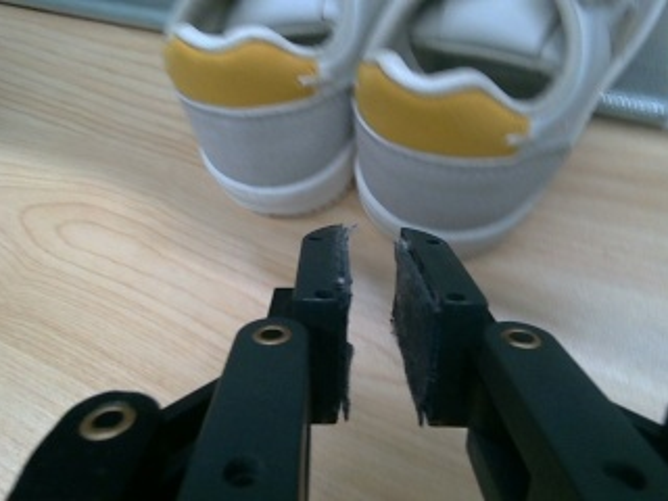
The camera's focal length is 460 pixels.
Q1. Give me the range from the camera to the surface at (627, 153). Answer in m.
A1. 0.164 m

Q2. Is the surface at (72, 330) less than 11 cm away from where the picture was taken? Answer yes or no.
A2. No

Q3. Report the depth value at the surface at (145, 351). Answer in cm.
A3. 15.3 cm

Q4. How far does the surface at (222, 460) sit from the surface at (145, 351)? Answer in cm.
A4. 11.6 cm

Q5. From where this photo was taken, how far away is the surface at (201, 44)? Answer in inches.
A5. 4.7 in

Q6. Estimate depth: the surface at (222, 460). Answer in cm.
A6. 4.9 cm

